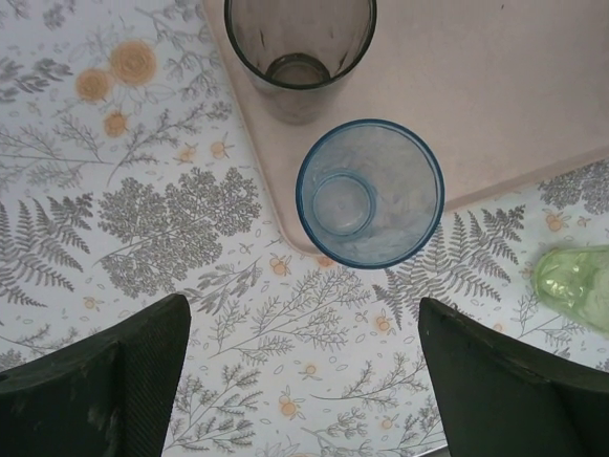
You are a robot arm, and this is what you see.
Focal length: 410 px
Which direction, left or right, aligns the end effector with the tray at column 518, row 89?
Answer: Looks like right.
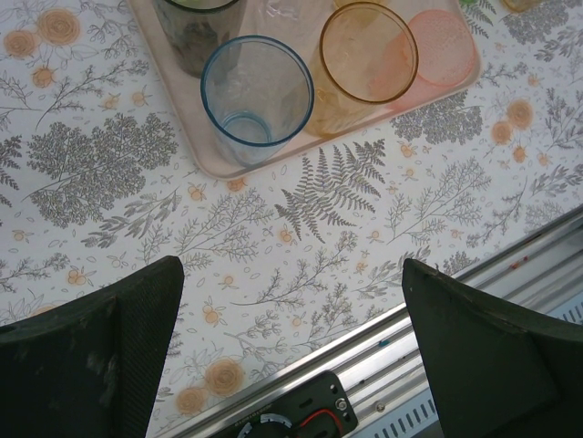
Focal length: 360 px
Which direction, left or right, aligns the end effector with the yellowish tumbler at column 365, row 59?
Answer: Looks like right.
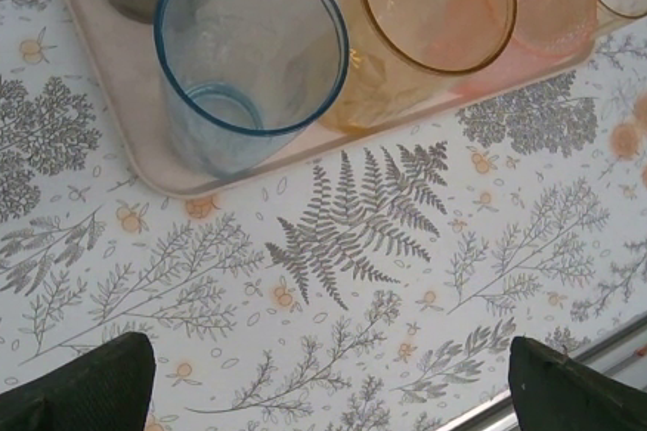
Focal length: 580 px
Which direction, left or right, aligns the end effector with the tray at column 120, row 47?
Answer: Looks like left.
